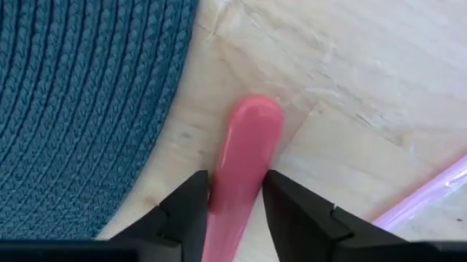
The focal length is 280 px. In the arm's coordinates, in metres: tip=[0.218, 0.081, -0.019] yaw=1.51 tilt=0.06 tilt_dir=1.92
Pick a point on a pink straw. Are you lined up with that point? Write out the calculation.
Pink straw: pixel (430, 193)
Spot straight below the gripper: (234, 181)
Gap right in the picture ≈ 0.074 m
Gap up in the picture ≈ -0.003 m
Picture right, in the arm's axes = (cos(yaw), sin(yaw)) = (cos(1.51), sin(1.51)) = (0.061, 0.998)
Picture up, in the arm's axes = (-sin(yaw), cos(yaw)) = (-0.998, 0.061)
Move = gap right * picture right + gap up * picture up = 0.074 * (0.061, 0.998) + (-0.003) * (-0.998, 0.061) = (0.008, 0.074) m
Target = tip + move = (0.218, 0.081) + (0.008, 0.074) = (0.226, 0.155) m
Distance to move = sqrt(0.008^2 + 0.074^2) = 0.074 m
Lined up (within 0.02 m)? 0.074 >= 0.02, so no
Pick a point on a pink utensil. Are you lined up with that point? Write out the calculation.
Pink utensil: pixel (246, 140)
Spot straight below the gripper: (234, 181)
Gap right in the picture ≈ 0.002 m
Gap up in the picture ≈ 0.020 m
Picture right, in the arm's axes = (cos(yaw), sin(yaw)) = (cos(1.51), sin(1.51)) = (0.061, 0.998)
Picture up, in the arm's axes = (-sin(yaw), cos(yaw)) = (-0.998, 0.061)
Move = gap right * picture right + gap up * picture up = 0.002 * (0.061, 0.998) + 0.020 * (-0.998, 0.061) = (-0.020, 0.003) m
Target = tip + move = (0.218, 0.081) + (-0.020, 0.003) = (0.198, 0.084) m
Distance to move = sqrt((-0.020)^2 + 0.003^2) = 0.02022 m
Lined up (within 0.02 m)? 0.02022 >= 0.02, so no
